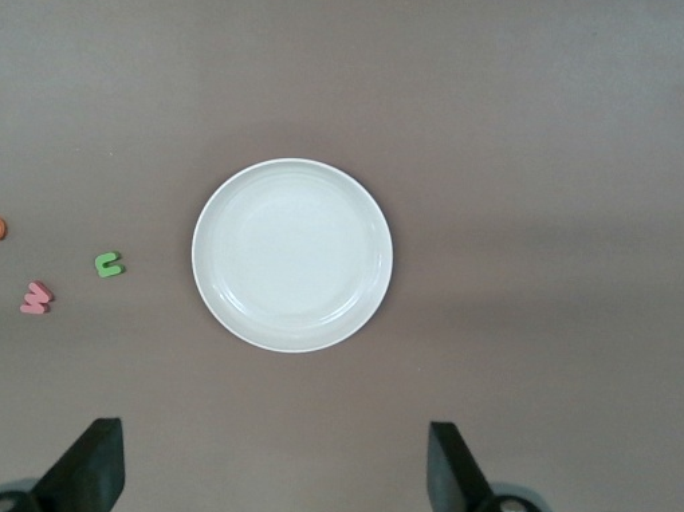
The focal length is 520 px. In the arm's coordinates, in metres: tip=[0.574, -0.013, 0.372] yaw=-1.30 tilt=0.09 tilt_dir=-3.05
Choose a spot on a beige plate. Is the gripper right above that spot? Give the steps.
Beige plate: pixel (291, 255)
Where the gripper would land: (305, 231)
Offset right in the picture ≈ -0.014 m
Offset up in the picture ≈ -0.025 m
Picture right, in the arm's axes = (cos(yaw), sin(yaw)) = (cos(-1.30), sin(-1.30)) = (0.267, -0.964)
Picture up, in the arm's axes = (-sin(yaw), cos(yaw)) = (0.964, 0.267)
Move = offset right × picture right + offset up × picture up = -0.014 × (0.267, -0.964) + (-0.025) × (0.964, 0.267) = (-0.028, 0.007) m
Target = tip + move = (0.574, -0.013) + (-0.028, 0.007) = (0.546, -0.006) m
Length of the move = √((-0.028)² + 0.007²) = 0.029 m
Lined up (within 0.02 m)? 0.029 ≥ 0.02, so no
